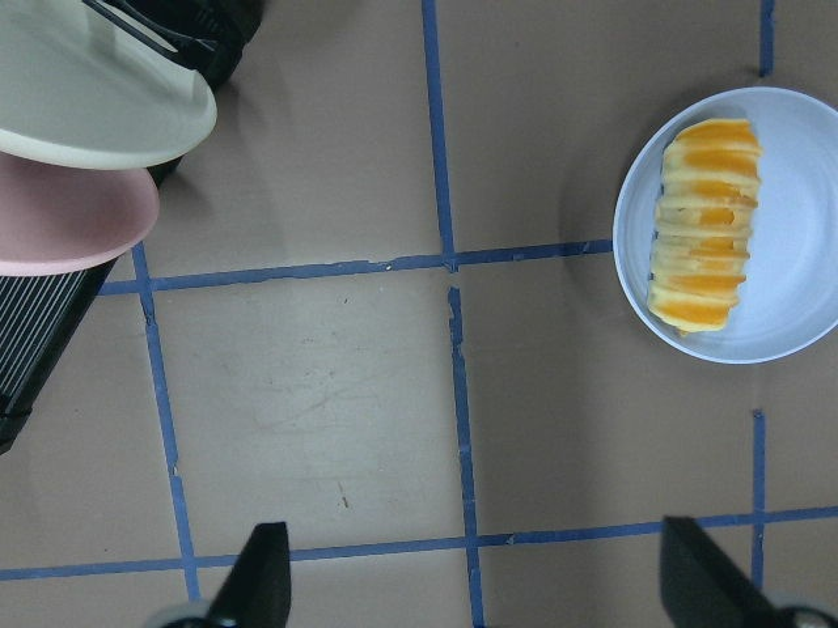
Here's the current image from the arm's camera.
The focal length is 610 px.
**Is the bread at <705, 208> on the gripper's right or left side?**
right

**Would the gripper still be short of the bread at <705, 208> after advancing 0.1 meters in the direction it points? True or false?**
true

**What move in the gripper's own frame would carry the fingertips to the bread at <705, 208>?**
0.181 meters to the right, 0.102 meters up, 0.276 meters forward

